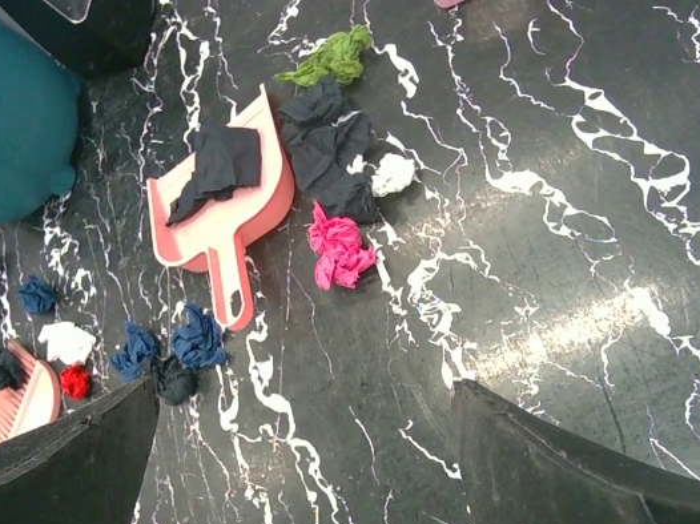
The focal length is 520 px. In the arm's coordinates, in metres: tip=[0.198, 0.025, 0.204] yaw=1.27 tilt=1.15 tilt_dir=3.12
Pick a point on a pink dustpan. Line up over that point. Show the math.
Pink dustpan: pixel (209, 249)
Where the gripper would land: (472, 414)
Error right in the picture ≈ -0.180 m
Error up in the picture ≈ 0.124 m
Picture right, in the arm's axes = (cos(yaw), sin(yaw)) = (cos(1.27), sin(1.27)) = (0.296, 0.955)
Picture up, in the arm's axes = (-sin(yaw), cos(yaw)) = (-0.955, 0.296)
Move = error right · picture right + error up · picture up = -0.180 · (0.296, 0.955) + 0.124 · (-0.955, 0.296) = (-0.172, -0.135) m
Target = tip + move = (0.198, 0.025) + (-0.172, -0.135) = (0.026, -0.110) m
Distance to move = √((-0.172)² + (-0.135)²) = 0.219 m
Lined up before moving (within 0.02 m)? 0.219 ≥ 0.02, so no
